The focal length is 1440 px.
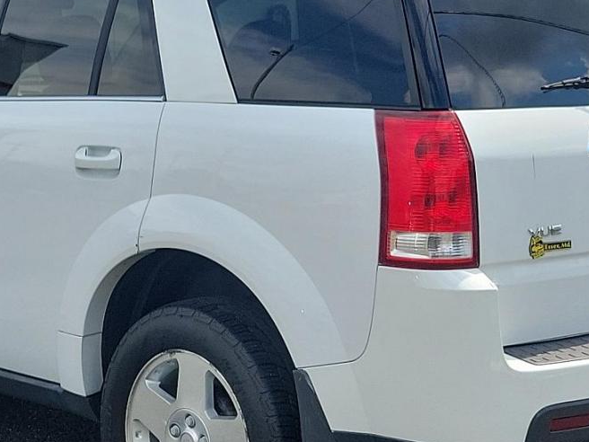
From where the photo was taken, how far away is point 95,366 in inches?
176

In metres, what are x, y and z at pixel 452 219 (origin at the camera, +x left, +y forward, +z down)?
(-0.39, 3.60, 0.00)

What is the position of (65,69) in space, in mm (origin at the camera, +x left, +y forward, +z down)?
(734, 4602, -486)

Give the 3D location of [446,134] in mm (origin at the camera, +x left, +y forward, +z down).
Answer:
(-381, 3627, -217)

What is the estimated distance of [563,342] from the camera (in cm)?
379

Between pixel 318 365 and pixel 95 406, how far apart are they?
3.22ft

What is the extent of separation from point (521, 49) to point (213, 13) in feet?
3.05

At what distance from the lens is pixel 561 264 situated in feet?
12.4

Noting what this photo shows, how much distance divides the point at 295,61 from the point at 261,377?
874 millimetres

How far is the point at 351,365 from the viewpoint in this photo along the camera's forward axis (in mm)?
3726

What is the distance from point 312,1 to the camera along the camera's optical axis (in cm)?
401

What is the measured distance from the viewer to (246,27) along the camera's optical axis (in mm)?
4168

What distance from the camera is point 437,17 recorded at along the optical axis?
379 centimetres

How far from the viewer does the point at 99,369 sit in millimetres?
4479

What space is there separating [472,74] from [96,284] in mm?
1332

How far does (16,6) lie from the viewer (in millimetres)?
4826
